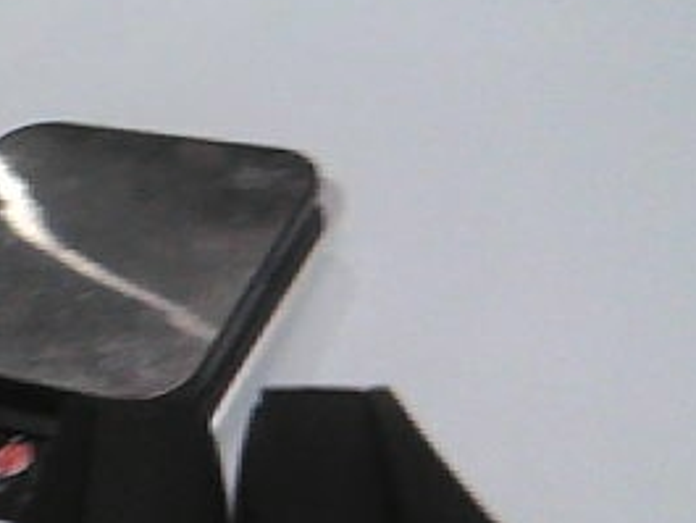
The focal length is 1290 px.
closer: the point at (342,429) or the point at (694,492) = point at (342,429)
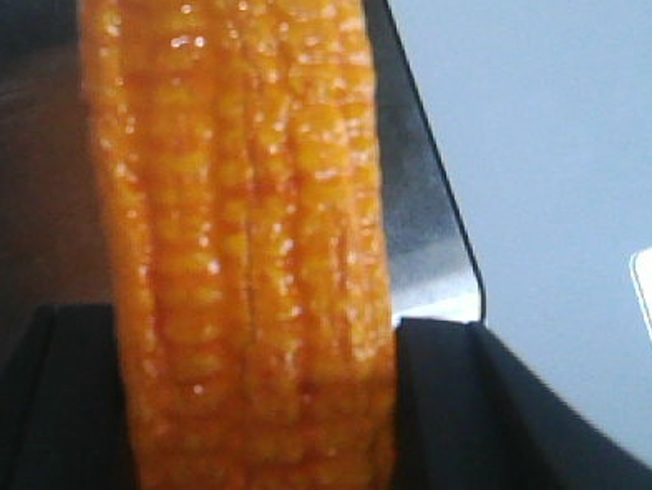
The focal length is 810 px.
closer: the point at (272,165) or the point at (15,231) = point at (272,165)
